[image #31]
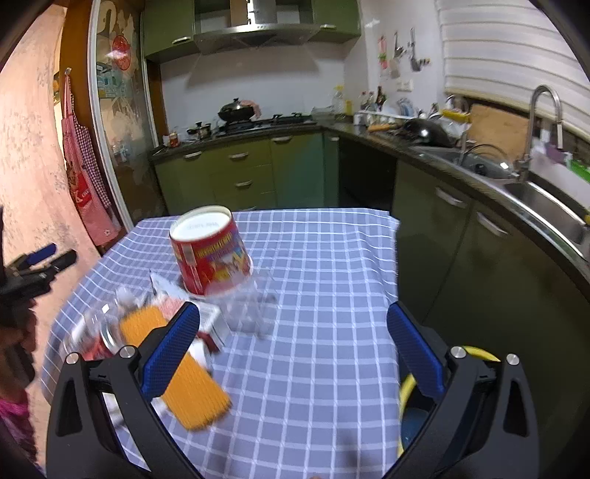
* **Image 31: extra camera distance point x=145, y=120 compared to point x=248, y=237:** 78.2 centimeters
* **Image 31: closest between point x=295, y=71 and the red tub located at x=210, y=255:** The red tub located at x=210, y=255
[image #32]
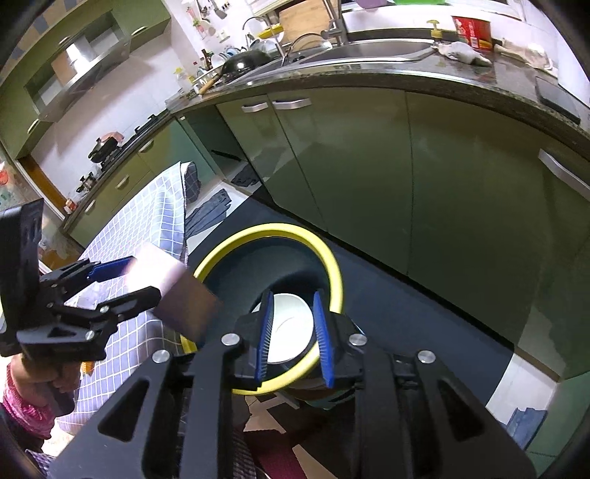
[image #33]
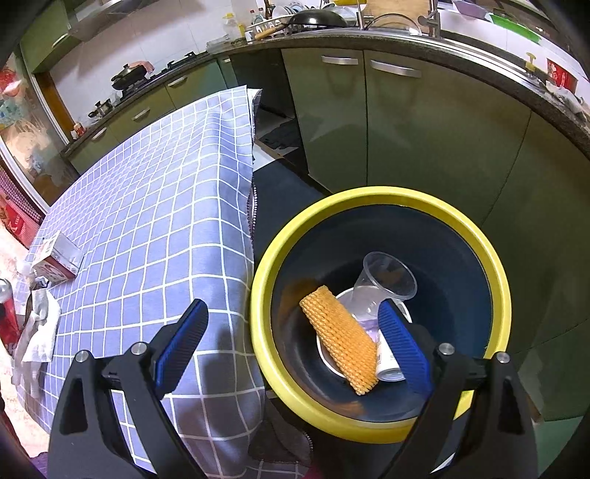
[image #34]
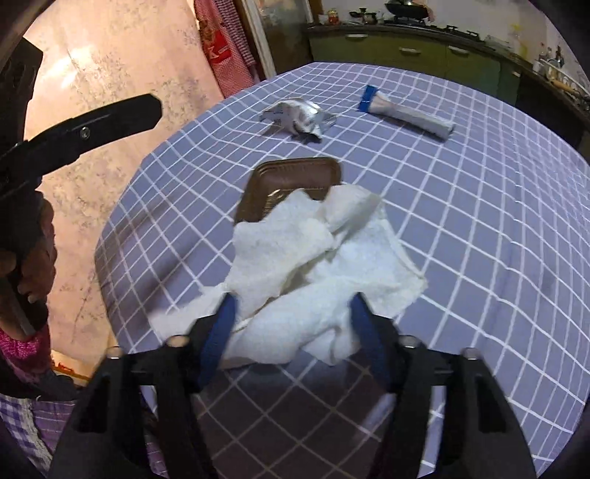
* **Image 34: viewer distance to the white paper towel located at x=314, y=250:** 11.3 centimeters
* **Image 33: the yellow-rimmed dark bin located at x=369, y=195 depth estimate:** 22.3 centimeters
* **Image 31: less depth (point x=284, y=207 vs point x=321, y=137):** Point x=321, y=137
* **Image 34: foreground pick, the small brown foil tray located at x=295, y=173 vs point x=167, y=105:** The small brown foil tray located at x=295, y=173
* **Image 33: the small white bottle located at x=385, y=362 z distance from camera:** 20.9 centimeters
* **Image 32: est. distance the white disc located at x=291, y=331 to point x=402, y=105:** 41.8 centimeters
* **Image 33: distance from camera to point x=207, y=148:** 26.0 centimeters
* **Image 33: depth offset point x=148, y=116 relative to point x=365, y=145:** 50.1 centimeters
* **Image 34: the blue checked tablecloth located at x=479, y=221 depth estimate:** 13.1 centimeters
